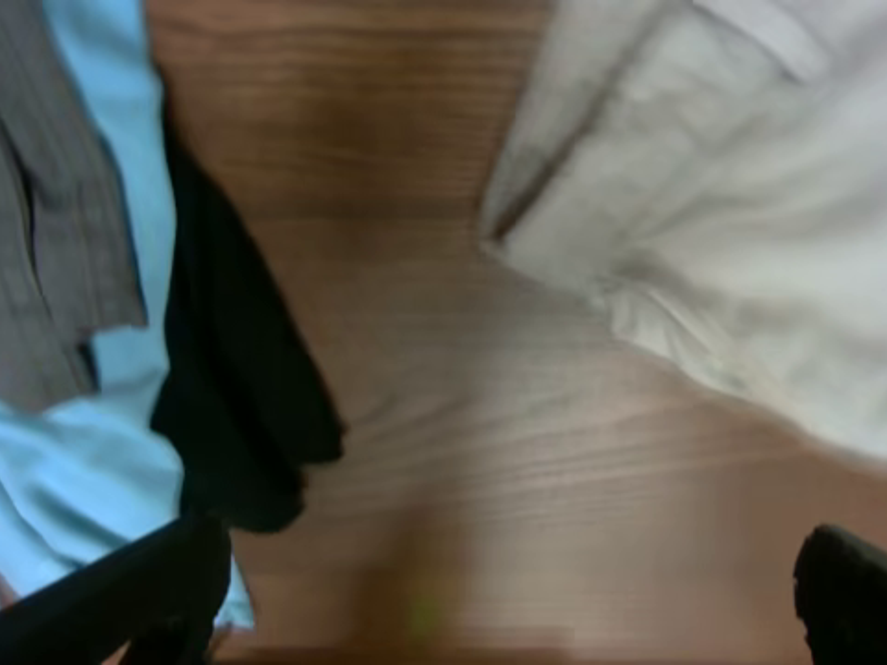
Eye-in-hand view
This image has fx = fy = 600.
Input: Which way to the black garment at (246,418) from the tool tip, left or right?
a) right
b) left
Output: b
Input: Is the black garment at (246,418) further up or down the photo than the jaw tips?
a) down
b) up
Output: b
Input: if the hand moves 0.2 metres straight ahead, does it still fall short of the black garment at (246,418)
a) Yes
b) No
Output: b
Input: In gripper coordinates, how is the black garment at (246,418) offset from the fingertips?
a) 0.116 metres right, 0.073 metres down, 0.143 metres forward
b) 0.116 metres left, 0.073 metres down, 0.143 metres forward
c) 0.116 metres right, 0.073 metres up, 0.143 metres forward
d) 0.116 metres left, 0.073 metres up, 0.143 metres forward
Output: b
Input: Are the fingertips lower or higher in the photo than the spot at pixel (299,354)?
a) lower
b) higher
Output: a
